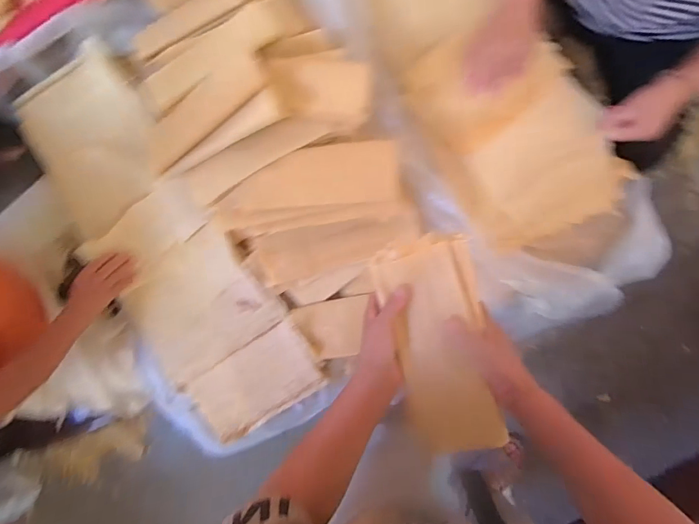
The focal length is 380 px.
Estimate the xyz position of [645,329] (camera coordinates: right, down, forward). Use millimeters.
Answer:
(895, 205, 1157)

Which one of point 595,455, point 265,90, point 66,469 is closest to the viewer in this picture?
point 595,455

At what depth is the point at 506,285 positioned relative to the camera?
30.28 inches

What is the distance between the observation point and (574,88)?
2.424 feet

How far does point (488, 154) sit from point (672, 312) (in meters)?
0.878

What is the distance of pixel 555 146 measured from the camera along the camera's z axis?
755 mm

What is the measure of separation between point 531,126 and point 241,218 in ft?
1.941

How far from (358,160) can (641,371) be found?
1.113 meters

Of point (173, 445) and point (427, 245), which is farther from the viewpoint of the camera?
point (173, 445)

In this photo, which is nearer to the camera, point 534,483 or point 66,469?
point 534,483

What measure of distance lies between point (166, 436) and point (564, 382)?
134.4cm

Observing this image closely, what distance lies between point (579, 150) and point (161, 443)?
5.048ft

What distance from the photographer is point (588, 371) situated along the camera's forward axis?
1.184 m

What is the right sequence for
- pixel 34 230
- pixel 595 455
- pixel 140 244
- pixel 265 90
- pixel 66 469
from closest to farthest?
pixel 595 455
pixel 265 90
pixel 140 244
pixel 34 230
pixel 66 469

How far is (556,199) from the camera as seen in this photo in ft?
2.502

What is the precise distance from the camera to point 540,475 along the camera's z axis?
1.442 ft

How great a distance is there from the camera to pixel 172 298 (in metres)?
0.815

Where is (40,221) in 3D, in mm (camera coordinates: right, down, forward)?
(-719, -94, 893)

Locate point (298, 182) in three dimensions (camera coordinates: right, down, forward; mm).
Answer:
(-91, -140, 676)

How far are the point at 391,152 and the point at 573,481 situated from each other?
1.710 feet

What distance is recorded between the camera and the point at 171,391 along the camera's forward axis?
2.669 feet

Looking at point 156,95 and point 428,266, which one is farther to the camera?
point 156,95

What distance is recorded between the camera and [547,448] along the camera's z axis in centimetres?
43.8
